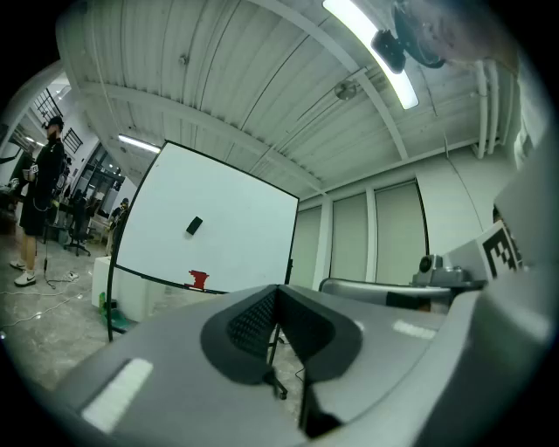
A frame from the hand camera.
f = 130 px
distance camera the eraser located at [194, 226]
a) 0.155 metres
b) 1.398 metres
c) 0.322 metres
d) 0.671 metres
d) 0.671 metres
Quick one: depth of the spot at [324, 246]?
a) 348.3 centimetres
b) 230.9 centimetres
b) 230.9 centimetres
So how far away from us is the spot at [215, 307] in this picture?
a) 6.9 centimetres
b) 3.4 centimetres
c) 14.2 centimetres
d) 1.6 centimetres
a) 6.9 centimetres
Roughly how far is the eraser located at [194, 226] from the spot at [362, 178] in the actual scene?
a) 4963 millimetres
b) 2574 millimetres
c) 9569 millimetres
b) 2574 millimetres
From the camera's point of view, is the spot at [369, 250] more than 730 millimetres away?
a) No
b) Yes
b) Yes
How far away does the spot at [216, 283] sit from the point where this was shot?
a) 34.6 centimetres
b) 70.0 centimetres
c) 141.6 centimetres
b) 70.0 centimetres
